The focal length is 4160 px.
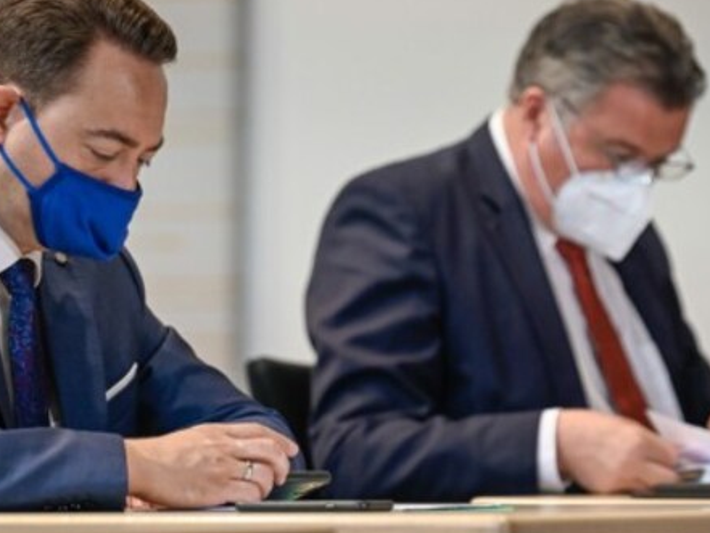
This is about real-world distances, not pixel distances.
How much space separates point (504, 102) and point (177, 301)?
815 mm

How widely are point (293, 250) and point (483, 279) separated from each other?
2.25 metres

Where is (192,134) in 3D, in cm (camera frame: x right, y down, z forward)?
(-34, -28, 879)

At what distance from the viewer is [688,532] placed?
3.59 metres

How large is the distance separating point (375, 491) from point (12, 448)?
7.08 ft

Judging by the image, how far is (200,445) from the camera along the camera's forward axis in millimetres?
4263

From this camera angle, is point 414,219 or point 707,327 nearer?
point 414,219

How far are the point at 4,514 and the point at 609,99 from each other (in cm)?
321

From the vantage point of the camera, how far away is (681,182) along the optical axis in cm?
878

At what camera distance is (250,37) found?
29.0 ft

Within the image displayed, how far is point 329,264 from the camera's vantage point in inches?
263

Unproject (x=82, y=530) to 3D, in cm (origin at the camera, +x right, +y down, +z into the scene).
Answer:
(-18, 17, 268)

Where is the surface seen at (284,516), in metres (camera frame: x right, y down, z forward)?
(-0.06, 0.21, 3.48)

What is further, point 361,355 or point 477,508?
point 361,355

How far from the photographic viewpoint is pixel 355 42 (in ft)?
28.7

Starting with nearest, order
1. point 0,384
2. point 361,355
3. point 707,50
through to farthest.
1. point 0,384
2. point 361,355
3. point 707,50

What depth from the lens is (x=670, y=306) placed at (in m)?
7.40

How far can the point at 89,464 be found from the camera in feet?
13.3

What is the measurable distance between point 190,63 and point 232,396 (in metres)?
3.58

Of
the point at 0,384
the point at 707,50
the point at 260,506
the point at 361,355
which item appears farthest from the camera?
the point at 707,50

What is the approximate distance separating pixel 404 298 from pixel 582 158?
545mm

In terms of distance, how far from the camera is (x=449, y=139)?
872 centimetres

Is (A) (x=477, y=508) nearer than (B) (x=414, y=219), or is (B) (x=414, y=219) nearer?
(A) (x=477, y=508)
